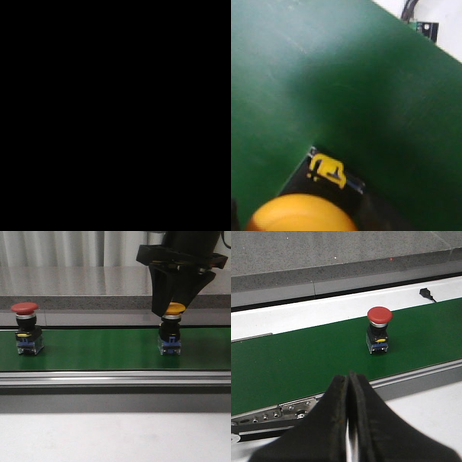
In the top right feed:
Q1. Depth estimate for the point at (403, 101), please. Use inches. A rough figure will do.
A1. Roughly 7 in.

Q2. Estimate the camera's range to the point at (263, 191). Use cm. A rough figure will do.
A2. Depth: 18 cm.

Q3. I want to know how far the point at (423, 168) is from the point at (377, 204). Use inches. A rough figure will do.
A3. 3 in or so.

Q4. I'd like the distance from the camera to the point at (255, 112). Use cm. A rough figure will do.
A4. Around 18 cm.

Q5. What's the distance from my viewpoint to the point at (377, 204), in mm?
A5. Approximately 107 mm.

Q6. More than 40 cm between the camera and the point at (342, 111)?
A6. no

